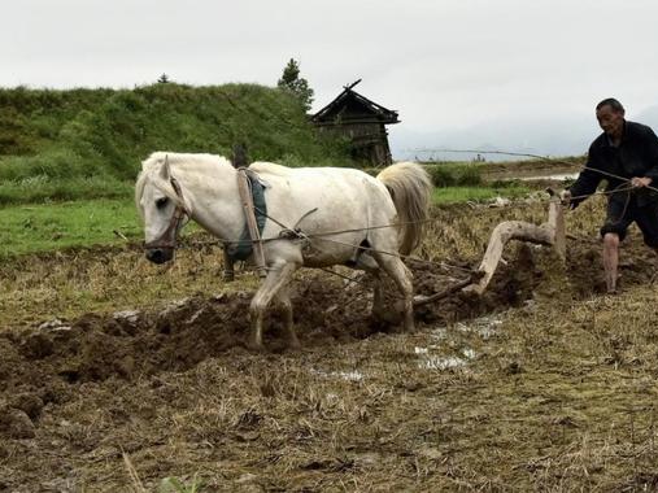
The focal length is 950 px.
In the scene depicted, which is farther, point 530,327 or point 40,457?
point 530,327

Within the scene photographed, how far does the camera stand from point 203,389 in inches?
245

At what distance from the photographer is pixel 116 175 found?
27.6 metres

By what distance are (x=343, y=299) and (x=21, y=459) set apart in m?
4.92

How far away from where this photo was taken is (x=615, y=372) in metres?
6.05

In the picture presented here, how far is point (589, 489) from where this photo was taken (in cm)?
403

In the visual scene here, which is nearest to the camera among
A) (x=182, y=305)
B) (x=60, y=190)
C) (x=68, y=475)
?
(x=68, y=475)

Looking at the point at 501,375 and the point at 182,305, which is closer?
the point at 501,375

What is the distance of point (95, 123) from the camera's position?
29.7m

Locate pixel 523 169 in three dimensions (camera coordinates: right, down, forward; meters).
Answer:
(8.56, -3.40, 41.90)

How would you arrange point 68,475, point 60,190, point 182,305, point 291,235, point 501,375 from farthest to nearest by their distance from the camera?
point 60,190
point 182,305
point 291,235
point 501,375
point 68,475

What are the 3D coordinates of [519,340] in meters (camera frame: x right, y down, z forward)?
(1.46, 0.72, 7.31)

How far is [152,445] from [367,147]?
32.0 meters

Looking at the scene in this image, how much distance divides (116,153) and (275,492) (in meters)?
25.3

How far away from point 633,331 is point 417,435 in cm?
271

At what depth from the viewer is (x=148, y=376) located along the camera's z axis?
6.98 metres

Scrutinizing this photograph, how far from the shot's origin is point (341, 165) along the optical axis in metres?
34.6

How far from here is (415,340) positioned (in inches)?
305

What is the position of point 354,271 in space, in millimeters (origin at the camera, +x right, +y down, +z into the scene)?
(301, 294, 11022)

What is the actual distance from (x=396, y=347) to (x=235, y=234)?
1555mm

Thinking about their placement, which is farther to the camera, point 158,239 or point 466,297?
point 466,297

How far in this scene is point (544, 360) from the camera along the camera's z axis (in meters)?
6.56

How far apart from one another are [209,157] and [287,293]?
1.32 meters
